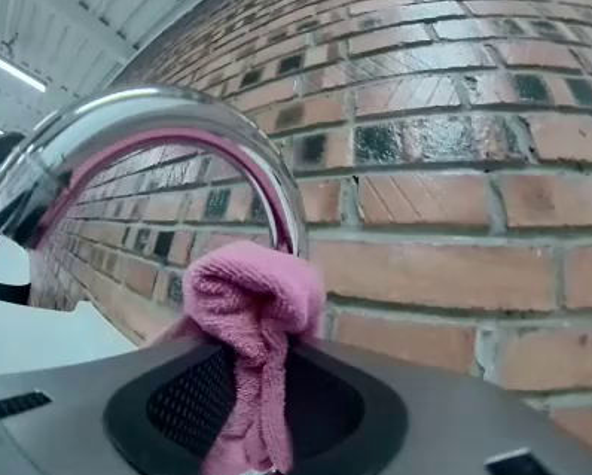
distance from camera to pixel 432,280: 16.5 centimeters.
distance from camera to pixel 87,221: 51.7 centimeters.
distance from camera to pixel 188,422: 6.7 centimeters.
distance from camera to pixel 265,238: 23.6 centimeters.
